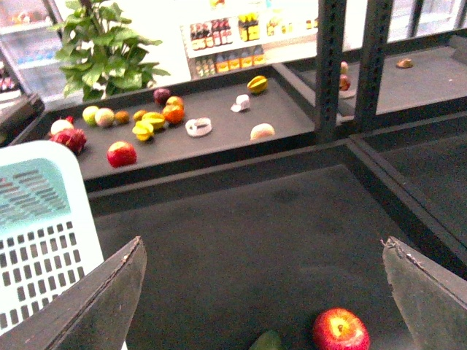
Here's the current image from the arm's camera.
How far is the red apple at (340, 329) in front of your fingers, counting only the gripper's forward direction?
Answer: 17.9 cm
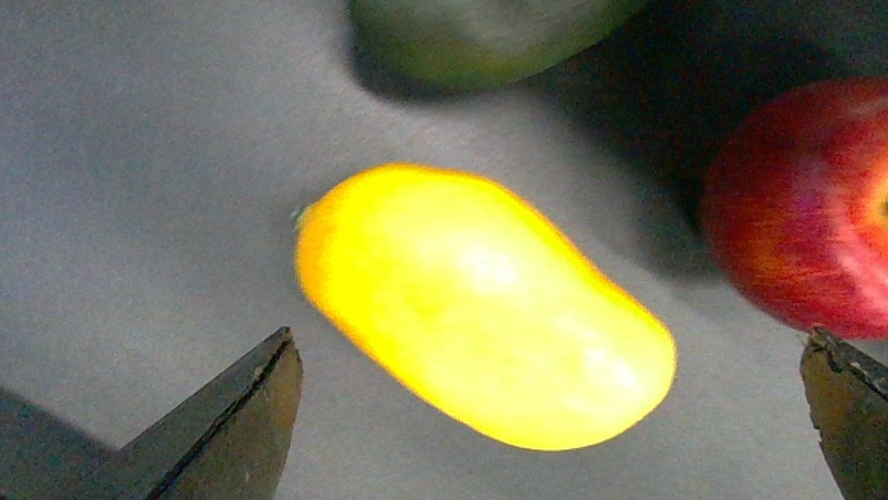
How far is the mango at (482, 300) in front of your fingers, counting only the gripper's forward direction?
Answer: 5.1 cm
